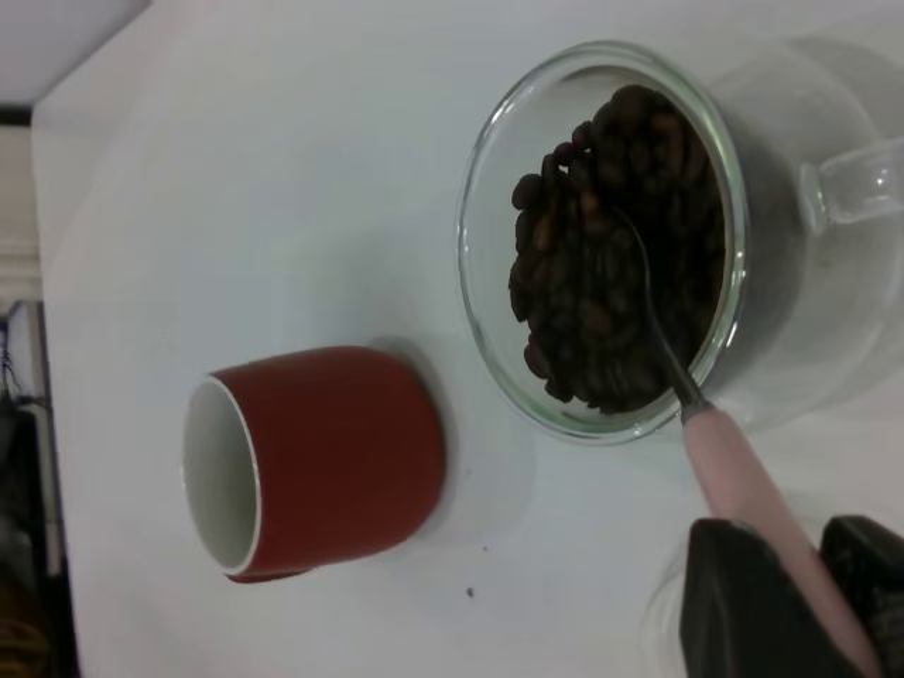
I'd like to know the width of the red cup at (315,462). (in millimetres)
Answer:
roughly 111mm
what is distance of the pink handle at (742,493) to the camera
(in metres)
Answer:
Approximately 0.132m.
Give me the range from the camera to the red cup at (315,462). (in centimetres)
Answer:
Approximately 32.2cm.
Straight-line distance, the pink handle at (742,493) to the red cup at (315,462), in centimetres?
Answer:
I get 21.3cm.
